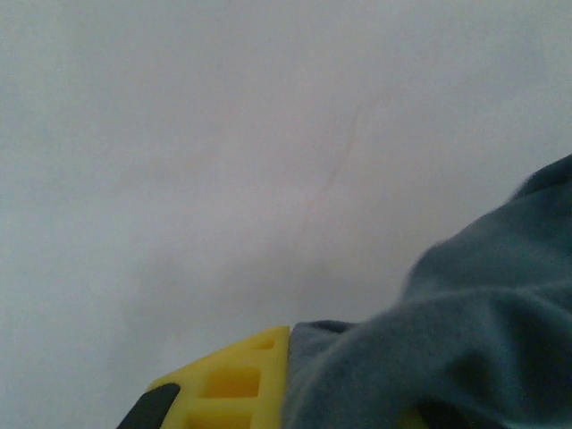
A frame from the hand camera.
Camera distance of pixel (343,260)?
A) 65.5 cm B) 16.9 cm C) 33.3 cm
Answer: C
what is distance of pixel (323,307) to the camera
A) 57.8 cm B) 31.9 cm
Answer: B
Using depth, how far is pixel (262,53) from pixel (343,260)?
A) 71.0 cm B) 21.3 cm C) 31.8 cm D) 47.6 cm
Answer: B
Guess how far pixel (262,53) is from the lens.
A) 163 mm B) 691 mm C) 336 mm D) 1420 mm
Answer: C
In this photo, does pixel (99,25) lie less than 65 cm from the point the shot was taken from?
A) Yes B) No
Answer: A
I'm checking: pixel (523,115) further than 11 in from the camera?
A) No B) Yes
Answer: B
